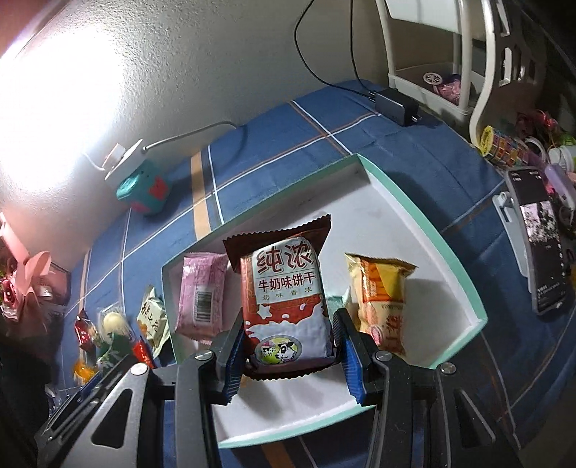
Q1. So how much further back is the point at 180,97 than the point at 212,326, then, in centimeters? Roughly is fine. Say it as you would aloud.
A1. thirteen centimetres

Q2. So how much further back is the point at 181,167 than the point at 156,181, then, in centimeters? Roughly is fine. Say it as you would aloud.
A2. seven centimetres

Q3. So how much further back is the point at 266,85 than the point at 224,354, then, in centimeters? Roughly is fine. Say it as you would aloud.
A3. thirty centimetres

Q4. how far between the point at 212,326 and the point at 224,354
In centimeters, please. Roughly is fine. Say it as you would aloud.
A4. fifteen centimetres

Q5. How far is it from the point at 180,97 over to the point at 249,130, in centimeters? Roughly is fine. Say it as you would aloud.
A5. sixteen centimetres

Q6. Please compute the straight-line distance between the point at 181,167 and the point at 156,181. In centimeters, please. Roughly is fine. Say it as you would aloud.
A6. nine centimetres

Q7. please estimate depth for the point at 249,130
In centimeters, please. Roughly is fine. Say it as you would aloud.
A7. forty centimetres

